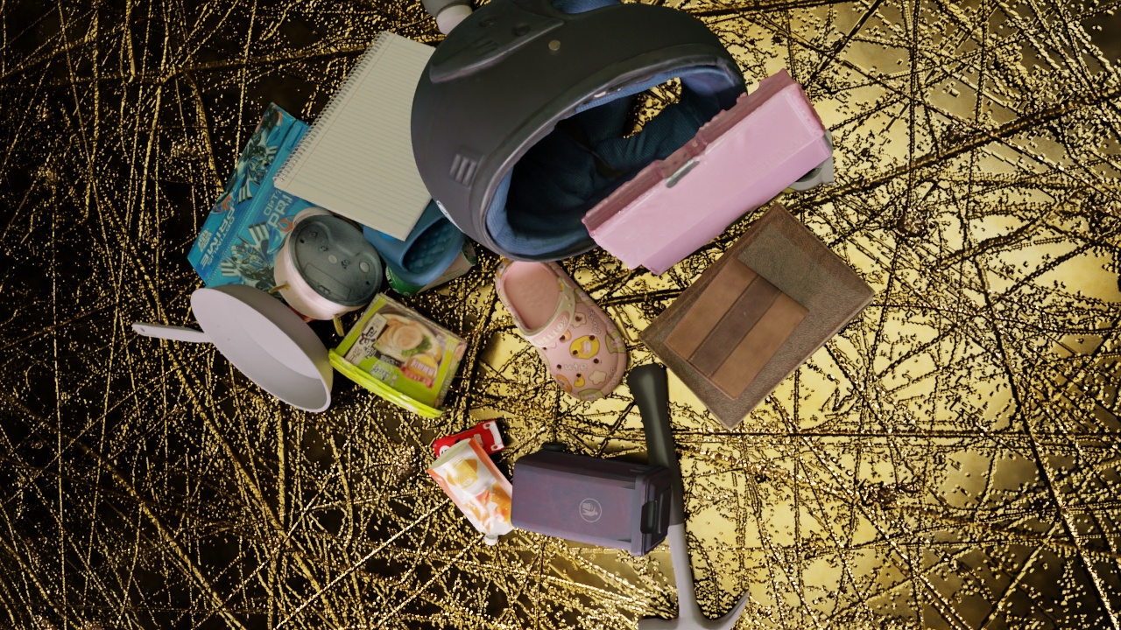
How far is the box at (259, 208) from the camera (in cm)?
99.8
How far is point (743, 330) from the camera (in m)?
0.850
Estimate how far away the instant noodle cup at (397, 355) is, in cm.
91.4
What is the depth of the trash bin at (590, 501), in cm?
86.4
